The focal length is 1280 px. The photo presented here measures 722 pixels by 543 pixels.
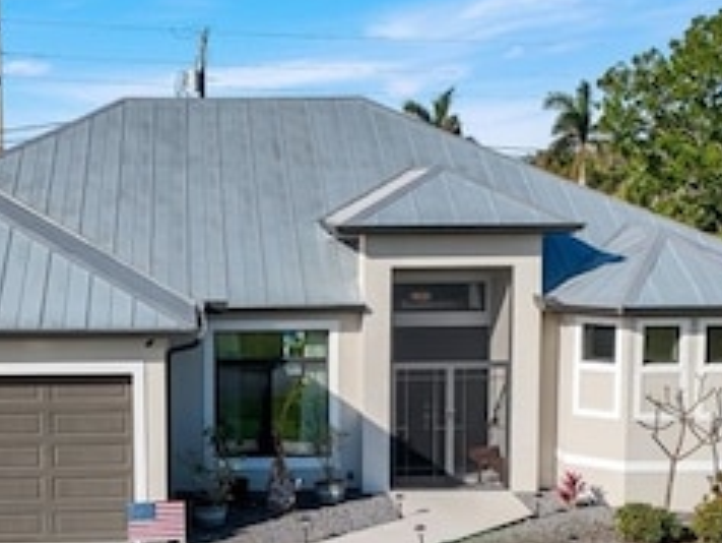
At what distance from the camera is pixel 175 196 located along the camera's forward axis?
66.1 feet

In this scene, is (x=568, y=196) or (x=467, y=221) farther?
(x=568, y=196)

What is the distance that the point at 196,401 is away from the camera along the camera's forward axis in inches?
703

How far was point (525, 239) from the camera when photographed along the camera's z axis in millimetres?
18169

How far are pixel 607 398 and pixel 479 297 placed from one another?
2.48m

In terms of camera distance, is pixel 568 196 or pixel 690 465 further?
pixel 568 196

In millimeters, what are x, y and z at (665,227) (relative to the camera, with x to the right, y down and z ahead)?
(4679, -649, 20516)

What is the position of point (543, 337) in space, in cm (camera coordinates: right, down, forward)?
(257, 95, 1848)

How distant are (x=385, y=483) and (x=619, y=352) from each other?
374 cm

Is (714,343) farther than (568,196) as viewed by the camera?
No

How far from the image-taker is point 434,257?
1811 centimetres

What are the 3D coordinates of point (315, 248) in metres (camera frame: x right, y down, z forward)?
(-0.70, -0.33, 19.21)

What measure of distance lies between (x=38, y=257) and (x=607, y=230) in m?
8.97

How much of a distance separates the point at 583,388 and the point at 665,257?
7.03ft

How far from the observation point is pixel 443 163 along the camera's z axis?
70.0ft

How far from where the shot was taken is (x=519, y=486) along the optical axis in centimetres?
1835

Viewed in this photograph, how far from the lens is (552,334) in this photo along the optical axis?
18514mm

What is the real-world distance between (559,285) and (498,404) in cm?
191

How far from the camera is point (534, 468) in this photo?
18.4m

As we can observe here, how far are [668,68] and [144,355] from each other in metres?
27.6

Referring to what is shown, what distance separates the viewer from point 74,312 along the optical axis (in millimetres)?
15376
